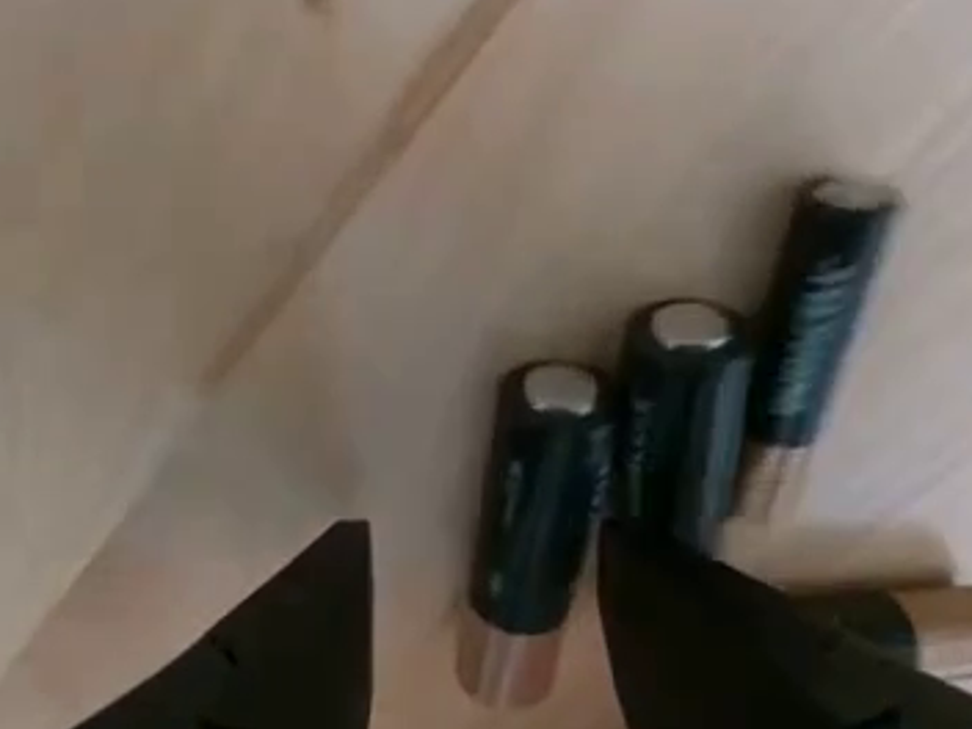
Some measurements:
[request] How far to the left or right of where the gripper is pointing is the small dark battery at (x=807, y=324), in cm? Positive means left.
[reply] -3.5
